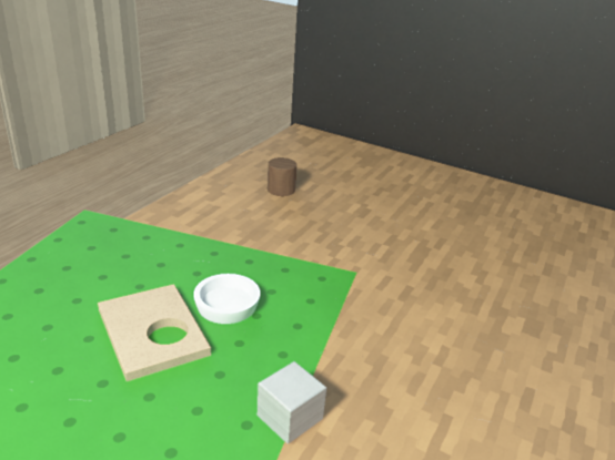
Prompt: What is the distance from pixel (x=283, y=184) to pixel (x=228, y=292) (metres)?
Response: 0.21 m

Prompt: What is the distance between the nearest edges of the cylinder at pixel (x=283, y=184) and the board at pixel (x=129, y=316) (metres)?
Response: 0.22 m

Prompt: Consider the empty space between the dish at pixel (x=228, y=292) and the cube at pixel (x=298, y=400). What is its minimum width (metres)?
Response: 0.09 m

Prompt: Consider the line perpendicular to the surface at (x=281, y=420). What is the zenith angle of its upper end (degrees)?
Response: 90°

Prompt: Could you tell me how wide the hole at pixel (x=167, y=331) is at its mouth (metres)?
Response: 0.03 m

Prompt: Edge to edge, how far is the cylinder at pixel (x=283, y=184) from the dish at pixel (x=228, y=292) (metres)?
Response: 0.19 m

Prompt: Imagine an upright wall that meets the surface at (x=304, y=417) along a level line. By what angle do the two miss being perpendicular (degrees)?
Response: 90°

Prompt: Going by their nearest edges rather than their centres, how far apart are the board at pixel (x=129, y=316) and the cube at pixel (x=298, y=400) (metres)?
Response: 0.07 m

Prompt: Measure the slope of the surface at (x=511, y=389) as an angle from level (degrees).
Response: 0°

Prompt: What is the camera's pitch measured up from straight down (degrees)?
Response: 59°

